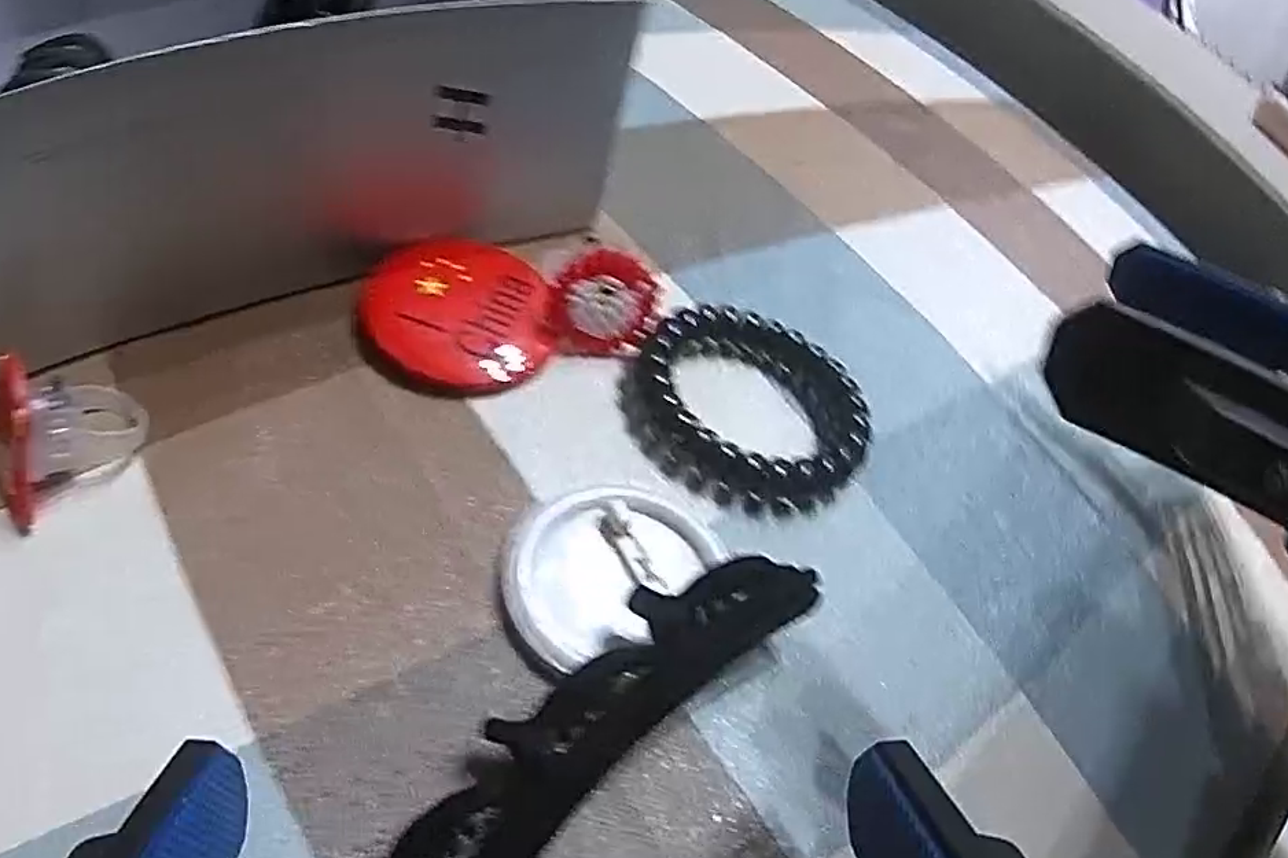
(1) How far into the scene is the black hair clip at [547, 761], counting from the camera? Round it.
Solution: 0.13 m
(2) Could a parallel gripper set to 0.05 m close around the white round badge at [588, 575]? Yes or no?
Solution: Yes
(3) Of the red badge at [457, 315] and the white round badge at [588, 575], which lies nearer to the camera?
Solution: The white round badge
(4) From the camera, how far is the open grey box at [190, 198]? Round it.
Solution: 0.14 m
